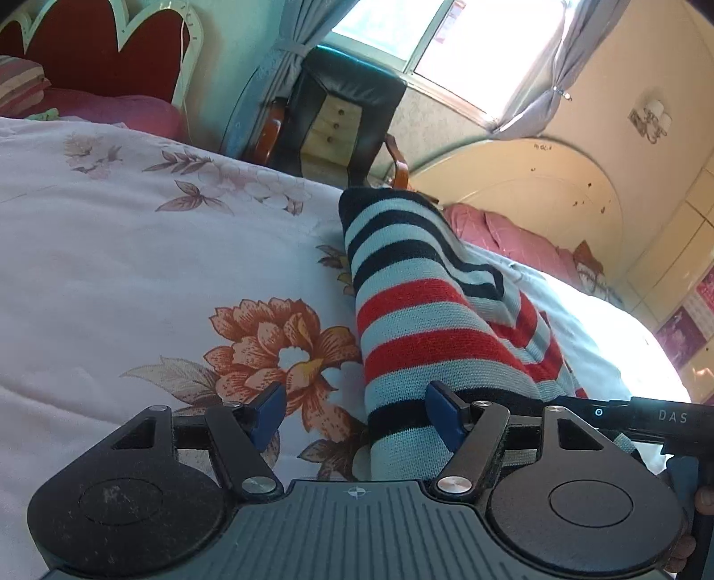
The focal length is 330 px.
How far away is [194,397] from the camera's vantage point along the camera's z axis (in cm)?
14.6

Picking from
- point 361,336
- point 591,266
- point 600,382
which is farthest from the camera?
point 591,266

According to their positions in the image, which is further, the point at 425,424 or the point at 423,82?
the point at 423,82

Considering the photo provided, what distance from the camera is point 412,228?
0.758ft

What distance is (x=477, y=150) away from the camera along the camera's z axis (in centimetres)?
148.6

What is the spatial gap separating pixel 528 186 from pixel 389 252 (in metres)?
1.830

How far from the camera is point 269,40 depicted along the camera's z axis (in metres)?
1.026

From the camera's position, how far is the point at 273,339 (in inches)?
7.62

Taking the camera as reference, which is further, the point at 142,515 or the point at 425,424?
the point at 425,424

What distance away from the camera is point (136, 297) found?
0.536 feet

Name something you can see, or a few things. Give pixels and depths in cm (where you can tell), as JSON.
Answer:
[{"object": "knitted sweater", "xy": [424, 312]}, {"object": "floral bedspread", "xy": [133, 268], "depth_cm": 17.4}]

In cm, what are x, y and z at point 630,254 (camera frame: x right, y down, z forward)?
(233.3, -47.5, 211.2)

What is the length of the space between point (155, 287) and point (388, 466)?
161mm

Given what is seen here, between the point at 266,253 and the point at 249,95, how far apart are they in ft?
4.077

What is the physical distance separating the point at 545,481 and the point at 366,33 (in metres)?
1.641

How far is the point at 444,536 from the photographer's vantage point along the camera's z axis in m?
0.049

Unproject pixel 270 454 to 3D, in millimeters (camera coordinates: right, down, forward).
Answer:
(-41, 69, 145)

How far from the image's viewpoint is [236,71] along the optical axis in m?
1.094
